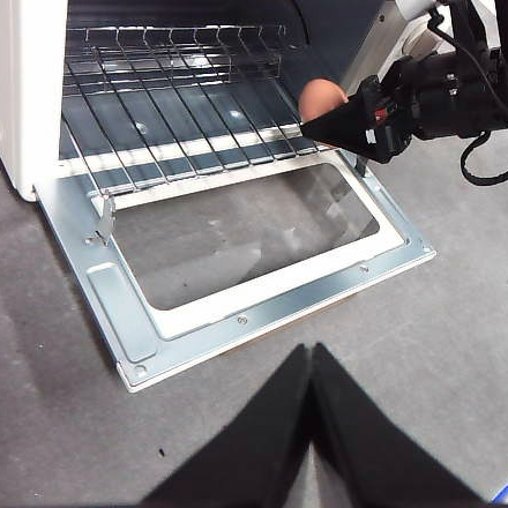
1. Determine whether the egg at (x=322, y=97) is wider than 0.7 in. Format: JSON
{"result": true}
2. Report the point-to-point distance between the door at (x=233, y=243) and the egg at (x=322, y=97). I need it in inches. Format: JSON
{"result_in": 5.8}
